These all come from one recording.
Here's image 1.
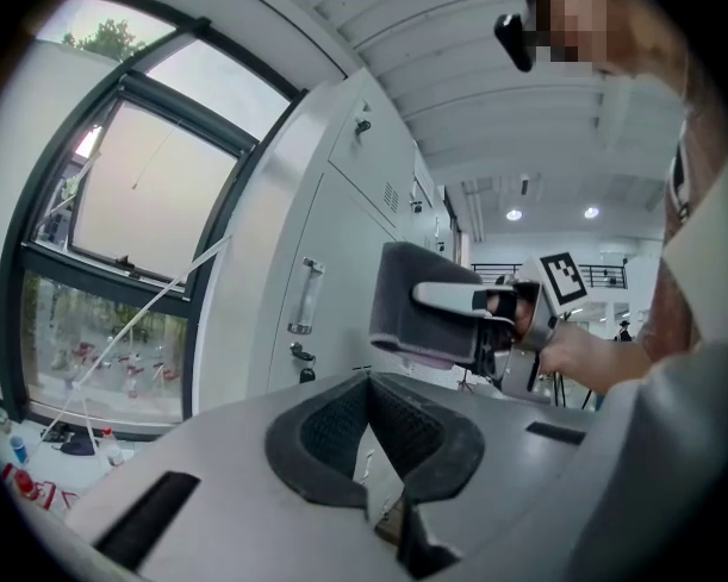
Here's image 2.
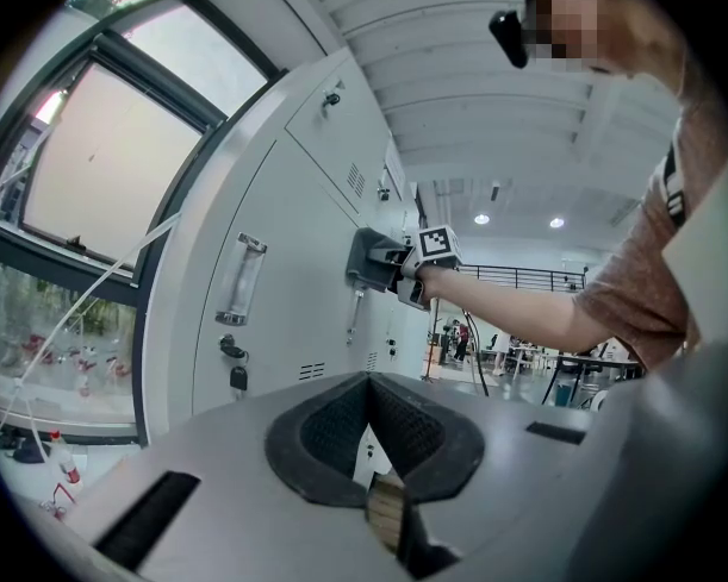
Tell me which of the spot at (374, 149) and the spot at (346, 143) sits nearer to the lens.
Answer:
spot at (346, 143)
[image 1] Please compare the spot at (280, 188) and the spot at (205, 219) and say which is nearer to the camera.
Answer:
spot at (280, 188)
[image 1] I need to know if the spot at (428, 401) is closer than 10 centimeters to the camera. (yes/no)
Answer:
Yes
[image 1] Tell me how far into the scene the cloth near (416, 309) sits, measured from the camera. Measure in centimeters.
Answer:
18.4
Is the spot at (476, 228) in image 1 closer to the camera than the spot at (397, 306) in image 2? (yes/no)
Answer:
No
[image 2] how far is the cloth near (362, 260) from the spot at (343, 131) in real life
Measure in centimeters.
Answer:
30.1
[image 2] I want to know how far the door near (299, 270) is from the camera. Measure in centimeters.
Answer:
27.4
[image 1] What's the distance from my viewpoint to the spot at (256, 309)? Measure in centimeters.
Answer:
20.1
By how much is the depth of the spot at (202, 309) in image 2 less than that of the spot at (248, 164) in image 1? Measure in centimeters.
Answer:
52.2
